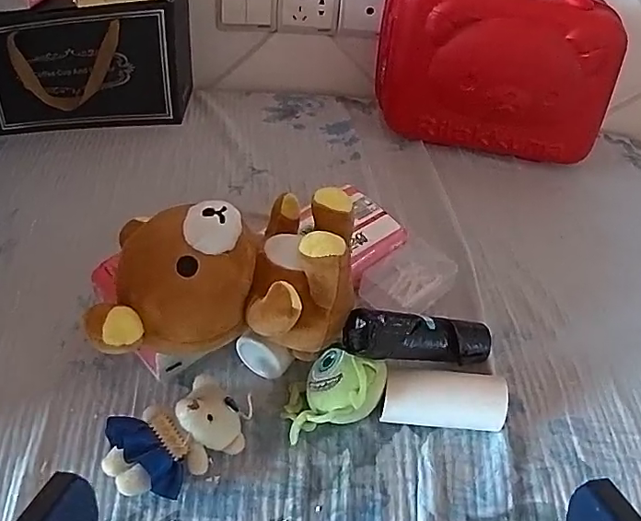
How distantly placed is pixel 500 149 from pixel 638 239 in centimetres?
21.6

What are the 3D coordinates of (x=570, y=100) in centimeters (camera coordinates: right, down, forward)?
(30.6, -20.3, 63.4)

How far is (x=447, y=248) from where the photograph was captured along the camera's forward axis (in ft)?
1.960

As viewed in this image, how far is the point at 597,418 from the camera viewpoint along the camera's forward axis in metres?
0.454

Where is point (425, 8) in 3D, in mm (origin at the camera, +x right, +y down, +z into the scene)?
(117, -288, 591)

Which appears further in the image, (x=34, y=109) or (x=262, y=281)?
(x=34, y=109)

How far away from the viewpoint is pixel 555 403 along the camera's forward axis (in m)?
0.464

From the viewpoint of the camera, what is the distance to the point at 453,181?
684 millimetres

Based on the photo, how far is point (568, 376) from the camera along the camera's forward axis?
0.486m

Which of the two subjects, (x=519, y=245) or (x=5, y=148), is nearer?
(x=519, y=245)

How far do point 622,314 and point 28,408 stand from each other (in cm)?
59.3

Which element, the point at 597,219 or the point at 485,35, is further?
the point at 597,219

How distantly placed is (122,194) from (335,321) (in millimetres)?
357

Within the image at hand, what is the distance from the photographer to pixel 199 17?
74.7 centimetres

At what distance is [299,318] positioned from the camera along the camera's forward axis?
388mm

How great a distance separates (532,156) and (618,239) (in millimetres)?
160

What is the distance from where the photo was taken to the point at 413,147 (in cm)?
73.2

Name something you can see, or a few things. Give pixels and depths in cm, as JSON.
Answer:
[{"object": "black gift box", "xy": [83, 71], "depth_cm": 66.3}, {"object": "red case", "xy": [499, 48], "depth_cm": 60.1}, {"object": "green one-eyed plush", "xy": [337, 392], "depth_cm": 40.9}, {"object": "white roll", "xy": [442, 402], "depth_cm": 42.2}, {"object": "blue dress", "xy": [170, 434], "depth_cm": 39.3}, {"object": "brown bear plush", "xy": [217, 278], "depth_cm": 37.8}]
